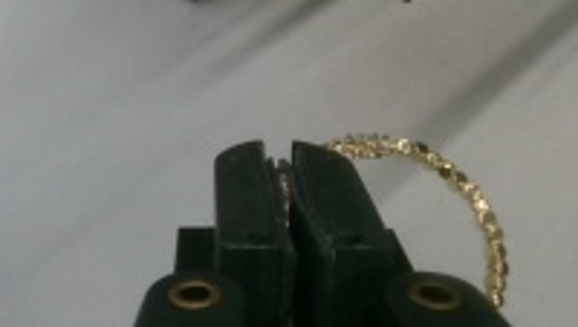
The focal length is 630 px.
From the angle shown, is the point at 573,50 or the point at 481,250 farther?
the point at 573,50

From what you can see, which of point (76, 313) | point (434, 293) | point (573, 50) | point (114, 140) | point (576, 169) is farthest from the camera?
point (573, 50)

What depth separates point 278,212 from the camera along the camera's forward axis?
86 mm

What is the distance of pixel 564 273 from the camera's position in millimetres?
203

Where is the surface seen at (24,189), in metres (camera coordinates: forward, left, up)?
(0.189, 0.083, -0.008)

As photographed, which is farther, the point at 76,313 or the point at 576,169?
the point at 576,169

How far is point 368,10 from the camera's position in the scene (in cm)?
24.5

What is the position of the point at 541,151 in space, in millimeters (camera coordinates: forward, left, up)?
(224, -85, 4)

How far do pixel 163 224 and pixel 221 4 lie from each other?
92 millimetres

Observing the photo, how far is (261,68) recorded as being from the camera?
0.224 metres

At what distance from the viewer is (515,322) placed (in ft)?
0.633

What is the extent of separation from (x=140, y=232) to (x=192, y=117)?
0.148 feet

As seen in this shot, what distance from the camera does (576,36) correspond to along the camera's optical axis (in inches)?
9.96

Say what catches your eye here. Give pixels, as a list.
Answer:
- thin gold chain bracelet (478, 201)

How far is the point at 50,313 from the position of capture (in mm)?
172

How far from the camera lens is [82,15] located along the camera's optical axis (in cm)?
22.4

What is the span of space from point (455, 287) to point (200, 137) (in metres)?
0.142

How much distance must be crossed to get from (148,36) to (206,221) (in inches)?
2.98
